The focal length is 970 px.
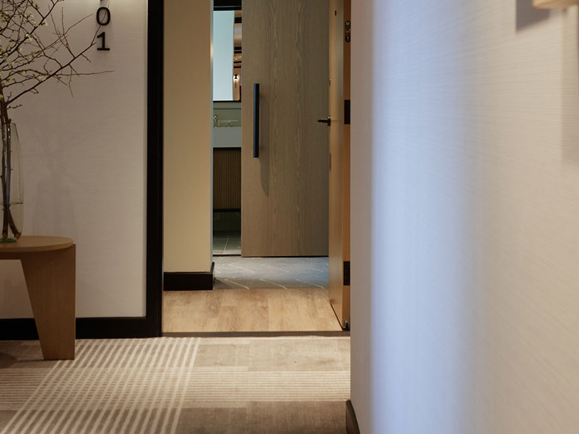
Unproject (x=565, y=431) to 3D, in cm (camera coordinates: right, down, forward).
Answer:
(25, 20, 90)

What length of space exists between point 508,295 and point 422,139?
25.9 inches

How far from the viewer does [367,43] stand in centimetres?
270

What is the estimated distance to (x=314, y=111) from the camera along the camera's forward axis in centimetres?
728

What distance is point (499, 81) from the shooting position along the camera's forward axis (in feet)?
3.74

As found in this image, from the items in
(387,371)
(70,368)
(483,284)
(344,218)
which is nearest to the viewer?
(483,284)

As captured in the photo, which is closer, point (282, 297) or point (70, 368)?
point (70, 368)

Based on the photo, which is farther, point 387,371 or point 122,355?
point 122,355

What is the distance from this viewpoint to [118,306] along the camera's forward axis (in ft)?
15.5

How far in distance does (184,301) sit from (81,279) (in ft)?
3.96

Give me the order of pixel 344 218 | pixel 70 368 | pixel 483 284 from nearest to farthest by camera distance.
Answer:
1. pixel 483 284
2. pixel 70 368
3. pixel 344 218

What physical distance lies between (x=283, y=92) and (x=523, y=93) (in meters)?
6.28

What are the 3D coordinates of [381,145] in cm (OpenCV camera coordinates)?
(22, -17, 235)

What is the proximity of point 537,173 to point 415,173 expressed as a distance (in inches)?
31.4

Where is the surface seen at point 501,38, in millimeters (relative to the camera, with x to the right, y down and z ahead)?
(244, -206, 1121)

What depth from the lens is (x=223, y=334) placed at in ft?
15.9

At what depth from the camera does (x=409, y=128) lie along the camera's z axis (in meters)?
1.88

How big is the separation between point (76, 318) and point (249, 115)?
2.88m

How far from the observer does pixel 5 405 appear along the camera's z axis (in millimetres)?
3575

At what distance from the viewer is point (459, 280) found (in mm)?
1374

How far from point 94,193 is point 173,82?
5.26 feet

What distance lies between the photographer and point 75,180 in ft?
15.3
